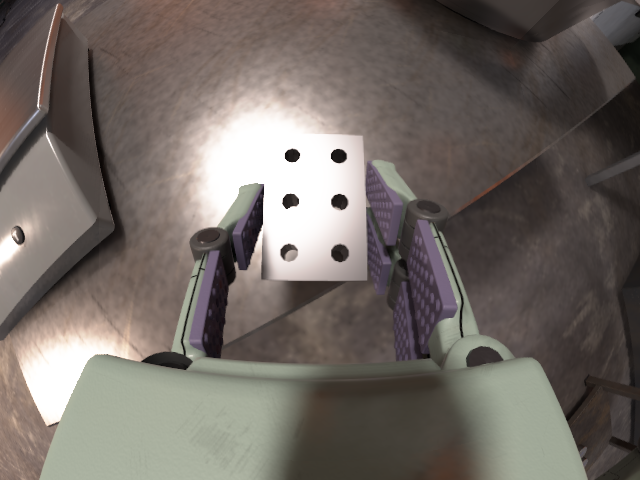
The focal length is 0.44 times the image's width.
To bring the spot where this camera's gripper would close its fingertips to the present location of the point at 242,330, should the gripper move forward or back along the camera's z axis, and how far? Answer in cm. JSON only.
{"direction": "forward", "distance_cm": 7.3}

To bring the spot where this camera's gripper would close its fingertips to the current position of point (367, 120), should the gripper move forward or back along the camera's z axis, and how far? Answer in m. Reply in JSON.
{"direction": "forward", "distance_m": 0.102}

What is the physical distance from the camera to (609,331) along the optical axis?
956mm

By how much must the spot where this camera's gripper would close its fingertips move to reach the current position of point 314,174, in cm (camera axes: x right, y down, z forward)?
(0.0, -2.1, 0.8)

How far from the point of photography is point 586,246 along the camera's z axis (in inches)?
40.35

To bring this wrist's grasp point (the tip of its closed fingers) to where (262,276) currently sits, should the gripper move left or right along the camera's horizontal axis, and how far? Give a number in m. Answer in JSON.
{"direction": "left", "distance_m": 0.025}

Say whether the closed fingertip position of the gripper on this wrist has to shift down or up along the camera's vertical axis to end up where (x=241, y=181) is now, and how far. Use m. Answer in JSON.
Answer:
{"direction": "up", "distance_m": 0.036}

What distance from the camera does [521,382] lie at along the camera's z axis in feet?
0.109

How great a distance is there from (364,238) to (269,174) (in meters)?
0.057

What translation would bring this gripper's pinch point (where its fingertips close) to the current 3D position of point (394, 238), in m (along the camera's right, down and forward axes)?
(0.030, 0.011, -0.029)

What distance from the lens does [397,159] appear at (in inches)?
8.94

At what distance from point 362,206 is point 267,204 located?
47 mm

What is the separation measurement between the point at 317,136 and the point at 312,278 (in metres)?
0.074

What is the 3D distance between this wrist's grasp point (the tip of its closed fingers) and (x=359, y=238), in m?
0.024

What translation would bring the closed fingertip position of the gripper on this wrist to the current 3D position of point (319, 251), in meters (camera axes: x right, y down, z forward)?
(0.002, 0.017, 0.002)

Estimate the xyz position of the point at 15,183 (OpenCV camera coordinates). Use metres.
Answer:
(-0.261, -0.048, 0.135)

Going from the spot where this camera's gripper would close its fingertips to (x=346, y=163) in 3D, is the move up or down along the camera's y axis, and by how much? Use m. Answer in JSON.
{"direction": "up", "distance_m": 0.028}

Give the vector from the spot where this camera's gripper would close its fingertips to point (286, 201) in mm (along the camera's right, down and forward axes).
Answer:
(-15, -9, 17)

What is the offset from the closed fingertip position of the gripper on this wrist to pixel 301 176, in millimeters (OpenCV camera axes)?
(-7, -20, 8)

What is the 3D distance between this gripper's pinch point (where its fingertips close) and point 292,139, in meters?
0.045
